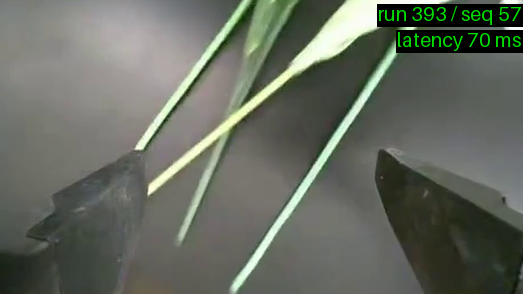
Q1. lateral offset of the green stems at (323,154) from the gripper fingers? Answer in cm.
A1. 3.9 centimetres to the right.

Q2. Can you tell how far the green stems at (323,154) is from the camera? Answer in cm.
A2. 20.9 centimetres.

